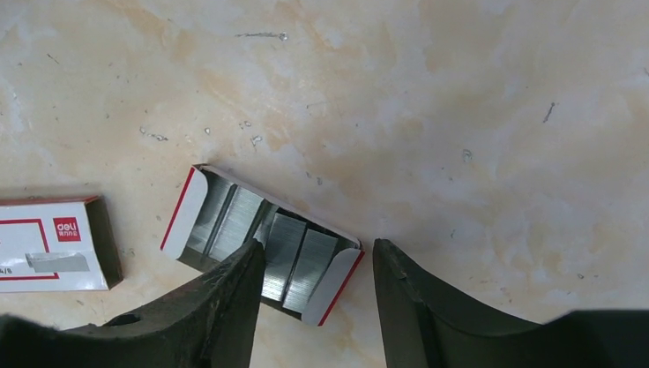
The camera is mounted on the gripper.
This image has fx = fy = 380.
Prompt: What's the distance to the spot at pixel column 366, row 63 from the camera position?
(1) 0.226 meters
(2) 0.134 meters
Response: 2

Prompt: For this image, determine the depth of the spot at pixel column 214, row 173.
(1) 0.144 meters
(2) 0.071 meters
Response: 1

Prompt: What's the camera depth reading for the spot at pixel column 306, row 93?
(1) 0.138 meters
(2) 0.090 meters
(3) 0.214 meters
(4) 0.058 meters
Response: 1

Prompt: What's the 3D distance the spot at pixel column 233, row 155 to the spot at pixel column 214, row 173 in meters?
Response: 0.010 meters.

Prompt: As seen in the photo, which lies farther from the camera: the spot at pixel column 233, row 155 or the spot at pixel column 423, row 304?
(1) the spot at pixel column 423, row 304
(2) the spot at pixel column 233, row 155
Response: 2

Prompt: How far off is the spot at pixel column 319, row 5 from whoever took this picture?
(1) 0.130 meters
(2) 0.192 meters
(3) 0.282 meters
Response: 1

Prompt: What distance separates the spot at pixel column 286, row 122 from the camera?
(1) 0.208 meters
(2) 0.142 meters
Response: 2

Prompt: Please estimate how far the spot at pixel column 306, row 93 lies from the spot at pixel column 286, row 122. Answer in meters.
Response: 0.013 meters.

